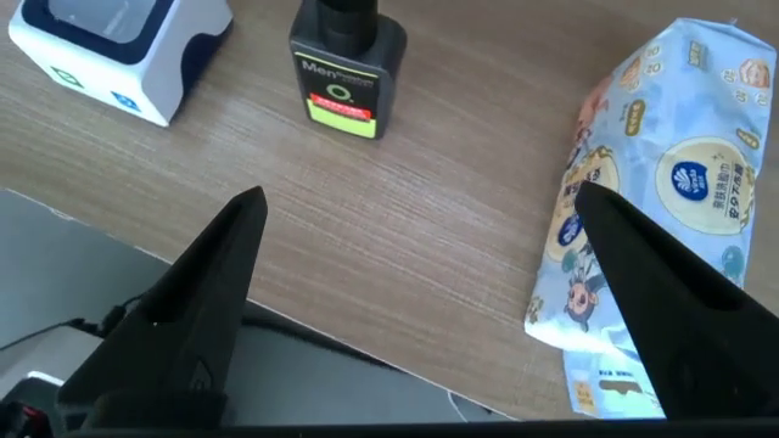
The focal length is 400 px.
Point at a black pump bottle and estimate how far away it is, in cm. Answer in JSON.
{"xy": [345, 79], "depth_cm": 24.4}
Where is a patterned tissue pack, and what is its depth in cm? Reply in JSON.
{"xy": [663, 208], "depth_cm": 22.5}
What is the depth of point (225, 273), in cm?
8.9
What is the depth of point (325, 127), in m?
0.320
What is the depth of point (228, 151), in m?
0.309
